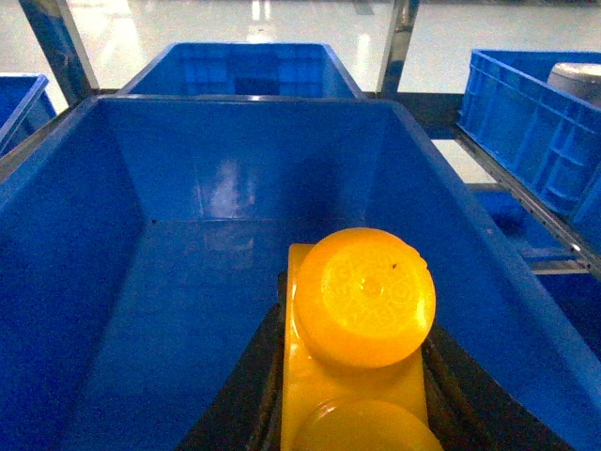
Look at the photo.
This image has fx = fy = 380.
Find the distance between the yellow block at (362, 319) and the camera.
6.8cm.
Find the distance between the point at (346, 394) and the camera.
7.1cm.
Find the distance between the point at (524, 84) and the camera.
66.6cm.
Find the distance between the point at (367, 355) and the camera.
6.8cm.
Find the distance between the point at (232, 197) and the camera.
50.5cm.
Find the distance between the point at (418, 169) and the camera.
37.0cm.
